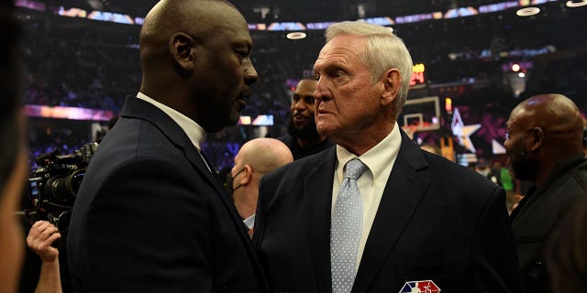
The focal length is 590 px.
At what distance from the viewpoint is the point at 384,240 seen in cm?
151

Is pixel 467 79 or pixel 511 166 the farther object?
pixel 467 79

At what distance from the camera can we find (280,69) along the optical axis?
531 inches

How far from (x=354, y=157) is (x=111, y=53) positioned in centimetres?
1155

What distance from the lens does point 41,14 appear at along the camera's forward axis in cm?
1126

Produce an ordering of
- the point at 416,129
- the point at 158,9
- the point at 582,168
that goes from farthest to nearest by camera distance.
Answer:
the point at 416,129 → the point at 582,168 → the point at 158,9

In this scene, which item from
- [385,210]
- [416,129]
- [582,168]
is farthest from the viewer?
[416,129]

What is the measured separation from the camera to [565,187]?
2.17 metres

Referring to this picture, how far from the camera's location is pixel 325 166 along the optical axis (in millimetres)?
1742

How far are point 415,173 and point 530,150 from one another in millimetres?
984

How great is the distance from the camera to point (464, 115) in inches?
487

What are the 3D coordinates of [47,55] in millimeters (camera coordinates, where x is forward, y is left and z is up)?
(11148, 4676, 1733)

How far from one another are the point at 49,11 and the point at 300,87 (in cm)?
956

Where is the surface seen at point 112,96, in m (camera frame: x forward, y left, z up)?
(11.82, 3.65, 1.01)

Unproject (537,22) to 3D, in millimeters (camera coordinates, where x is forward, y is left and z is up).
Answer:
(12578, -5237, 2663)

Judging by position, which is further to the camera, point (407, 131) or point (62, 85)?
point (62, 85)

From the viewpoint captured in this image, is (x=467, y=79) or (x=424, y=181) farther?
(x=467, y=79)

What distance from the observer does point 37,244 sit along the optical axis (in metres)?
2.39

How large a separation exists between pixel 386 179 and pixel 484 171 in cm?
931

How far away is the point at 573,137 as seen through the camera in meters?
2.34

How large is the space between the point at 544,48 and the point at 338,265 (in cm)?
1211

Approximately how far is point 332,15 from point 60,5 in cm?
601

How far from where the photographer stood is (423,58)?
13.0 meters
